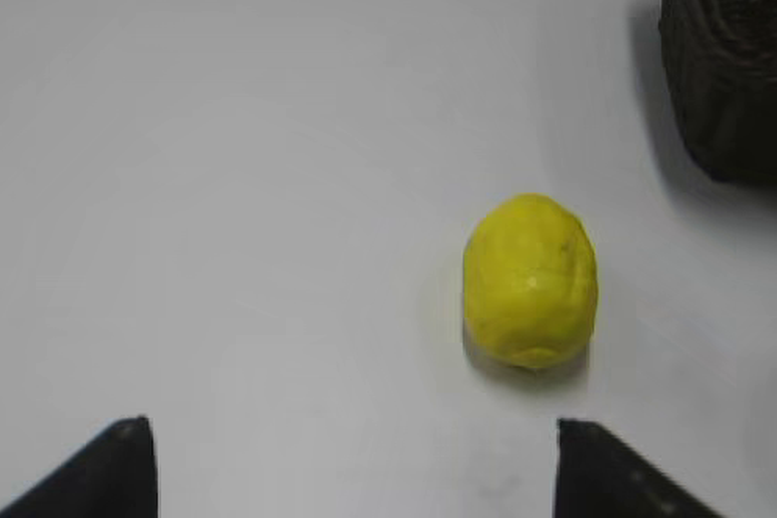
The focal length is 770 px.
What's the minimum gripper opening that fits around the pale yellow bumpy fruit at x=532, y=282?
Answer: About 5 centimeters.
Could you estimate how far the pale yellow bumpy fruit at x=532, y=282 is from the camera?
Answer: About 31 centimeters.
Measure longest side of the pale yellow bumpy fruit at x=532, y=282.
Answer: About 8 centimeters.
